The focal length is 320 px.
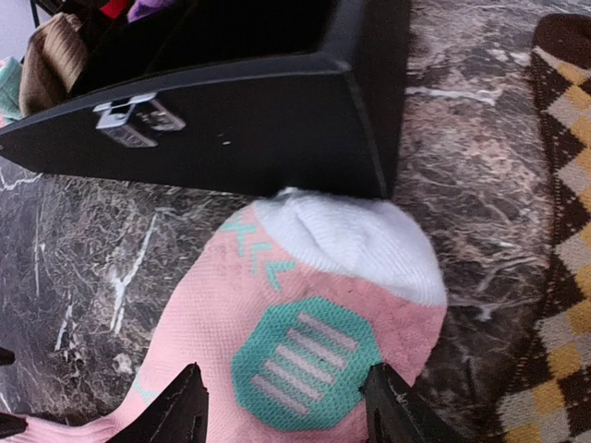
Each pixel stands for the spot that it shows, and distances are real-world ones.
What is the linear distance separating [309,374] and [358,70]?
0.294 feet

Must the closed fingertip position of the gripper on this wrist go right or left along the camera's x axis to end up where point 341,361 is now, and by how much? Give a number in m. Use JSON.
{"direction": "right", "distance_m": 0.017}

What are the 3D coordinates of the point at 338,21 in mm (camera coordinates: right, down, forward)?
(10, -40, 54)

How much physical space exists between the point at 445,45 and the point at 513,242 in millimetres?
101

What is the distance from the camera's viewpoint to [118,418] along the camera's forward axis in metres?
0.127

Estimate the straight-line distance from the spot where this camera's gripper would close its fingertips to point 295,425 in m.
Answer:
0.017

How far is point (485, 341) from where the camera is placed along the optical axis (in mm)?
88

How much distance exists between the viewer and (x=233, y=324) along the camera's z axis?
109mm

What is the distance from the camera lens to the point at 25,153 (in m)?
0.180

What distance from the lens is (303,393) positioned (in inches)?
3.75

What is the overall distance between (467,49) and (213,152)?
13.1 centimetres

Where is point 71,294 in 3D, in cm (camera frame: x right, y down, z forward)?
(-14.3, 4.8, 17.4)

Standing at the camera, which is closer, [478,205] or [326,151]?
[326,151]

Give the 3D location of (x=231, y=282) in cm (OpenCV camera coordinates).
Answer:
(-2.0, 2.2, 11.4)

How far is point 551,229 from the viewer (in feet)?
0.290

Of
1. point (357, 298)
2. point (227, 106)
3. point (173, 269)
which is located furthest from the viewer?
point (173, 269)

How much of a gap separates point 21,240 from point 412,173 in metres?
0.329

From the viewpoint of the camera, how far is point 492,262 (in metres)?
0.095

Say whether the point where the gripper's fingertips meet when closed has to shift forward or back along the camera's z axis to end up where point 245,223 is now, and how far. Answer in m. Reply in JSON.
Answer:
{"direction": "forward", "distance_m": 0.025}

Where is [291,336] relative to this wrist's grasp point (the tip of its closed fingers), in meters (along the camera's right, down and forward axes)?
(0.001, -0.014, 0.008)

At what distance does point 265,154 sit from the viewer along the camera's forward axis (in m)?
0.093

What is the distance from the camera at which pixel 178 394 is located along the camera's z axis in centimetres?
7.3

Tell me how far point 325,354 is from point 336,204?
5.0 centimetres

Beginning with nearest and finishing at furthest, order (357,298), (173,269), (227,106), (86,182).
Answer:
(227,106), (357,298), (173,269), (86,182)

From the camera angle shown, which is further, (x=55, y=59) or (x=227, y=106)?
(x=55, y=59)

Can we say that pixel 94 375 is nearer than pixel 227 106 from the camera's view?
No

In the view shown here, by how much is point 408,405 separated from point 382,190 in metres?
0.064
